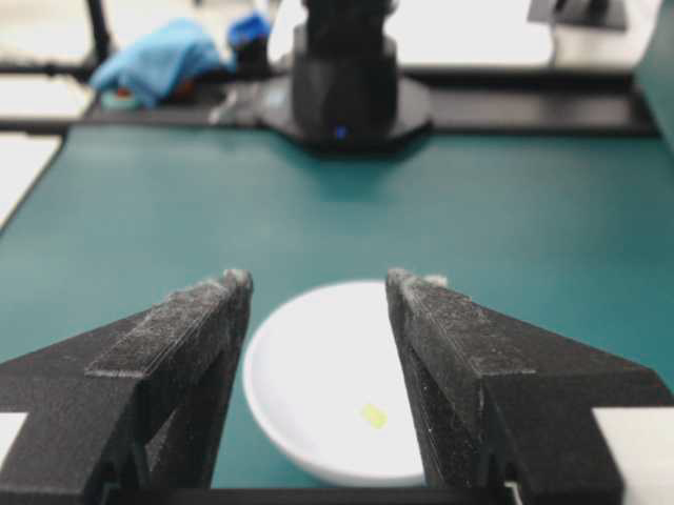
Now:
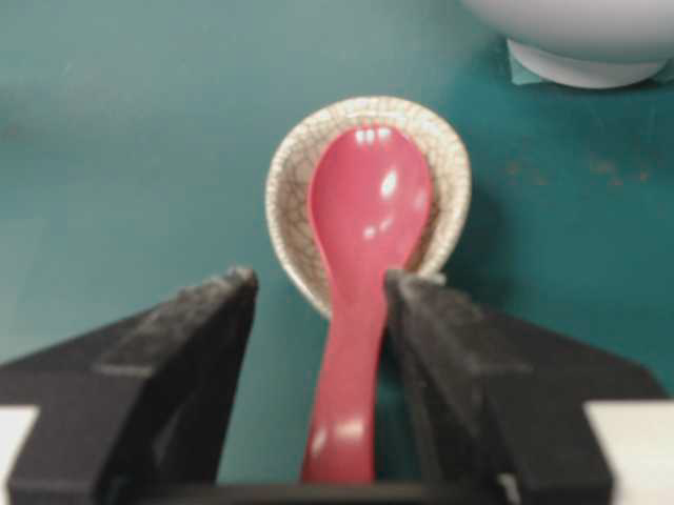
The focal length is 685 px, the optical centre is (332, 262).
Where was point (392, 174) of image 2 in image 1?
out of view
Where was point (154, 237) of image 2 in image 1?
out of view
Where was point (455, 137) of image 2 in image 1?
out of view
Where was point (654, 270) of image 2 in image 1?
out of view
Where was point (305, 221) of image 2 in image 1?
out of view
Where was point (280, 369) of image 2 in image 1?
out of view
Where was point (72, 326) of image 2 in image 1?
out of view
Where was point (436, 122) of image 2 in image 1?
out of view
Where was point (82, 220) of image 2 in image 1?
out of view
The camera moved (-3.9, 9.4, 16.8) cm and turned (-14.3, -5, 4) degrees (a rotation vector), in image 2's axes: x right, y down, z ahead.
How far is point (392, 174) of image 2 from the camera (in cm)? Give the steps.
Same point in image 1: out of view, so can't triangulate
Depth ≈ 21.5 cm
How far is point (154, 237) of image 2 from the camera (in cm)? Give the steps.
Same point in image 1: out of view, so can't triangulate
Depth ≈ 24.1 cm
